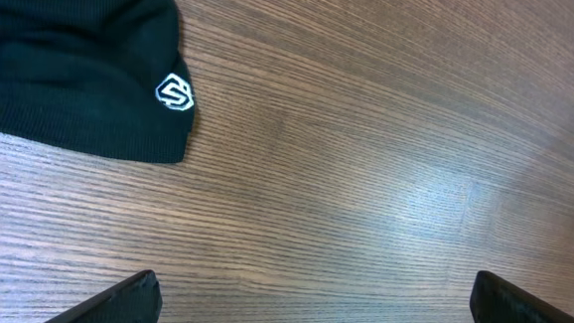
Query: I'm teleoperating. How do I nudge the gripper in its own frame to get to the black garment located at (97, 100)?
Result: left 3.5 inches, then up 1.6 inches, then forward 2.3 inches
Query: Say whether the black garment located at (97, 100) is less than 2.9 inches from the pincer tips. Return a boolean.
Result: false
